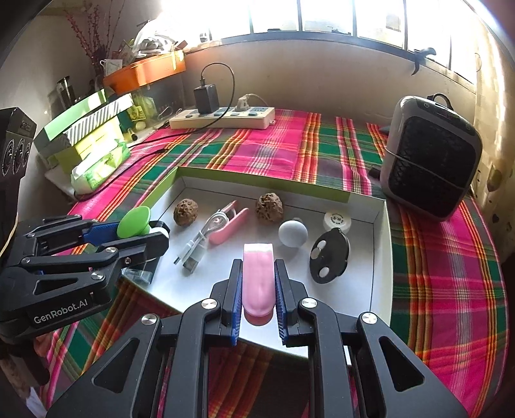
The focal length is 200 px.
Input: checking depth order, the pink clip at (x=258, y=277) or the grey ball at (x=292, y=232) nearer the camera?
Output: pink clip
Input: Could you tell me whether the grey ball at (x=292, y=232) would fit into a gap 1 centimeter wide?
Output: no
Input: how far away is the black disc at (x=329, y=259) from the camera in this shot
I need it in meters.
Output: 0.145
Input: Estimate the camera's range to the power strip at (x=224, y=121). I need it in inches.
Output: 15.0
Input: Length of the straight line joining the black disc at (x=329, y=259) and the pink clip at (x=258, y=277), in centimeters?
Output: 7.1
